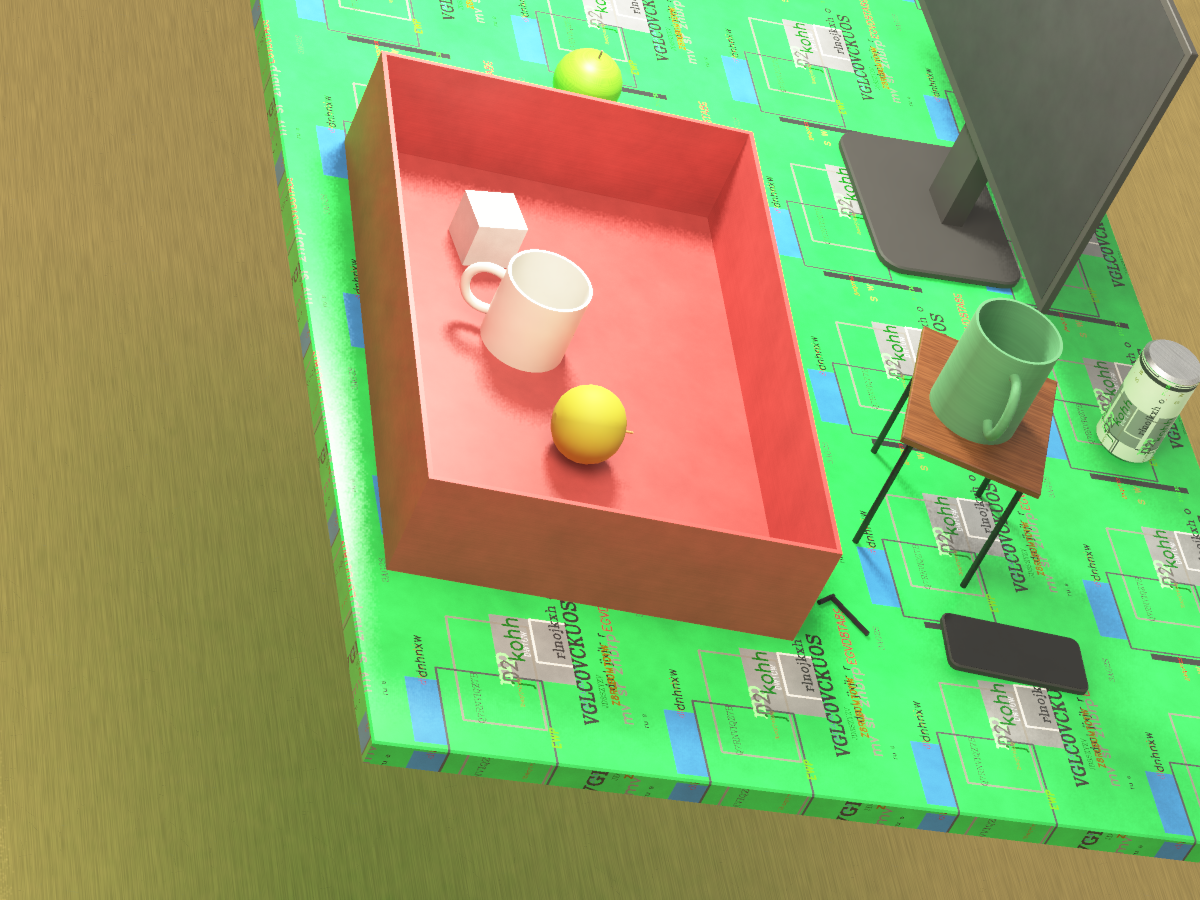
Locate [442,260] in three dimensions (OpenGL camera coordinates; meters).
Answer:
(-0.155, 0.187, -3.860)

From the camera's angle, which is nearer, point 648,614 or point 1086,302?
point 648,614

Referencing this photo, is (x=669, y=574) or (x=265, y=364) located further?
(x=265, y=364)

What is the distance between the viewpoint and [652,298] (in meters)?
3.94

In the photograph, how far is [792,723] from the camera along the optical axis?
3569mm

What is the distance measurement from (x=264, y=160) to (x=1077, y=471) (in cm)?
144.3

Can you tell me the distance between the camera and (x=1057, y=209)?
12.929ft

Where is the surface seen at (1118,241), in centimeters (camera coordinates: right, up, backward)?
(74.1, 29.8, -559.2)

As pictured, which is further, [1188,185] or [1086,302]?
[1188,185]

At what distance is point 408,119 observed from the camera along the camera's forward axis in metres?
3.93

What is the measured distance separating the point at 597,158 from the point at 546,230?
100 millimetres

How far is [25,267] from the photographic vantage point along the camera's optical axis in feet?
15.48

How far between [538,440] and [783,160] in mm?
617

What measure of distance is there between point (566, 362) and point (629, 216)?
26.3cm

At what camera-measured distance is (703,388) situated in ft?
12.67

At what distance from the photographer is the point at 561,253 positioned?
154.94 inches

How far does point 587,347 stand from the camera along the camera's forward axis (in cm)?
384.4
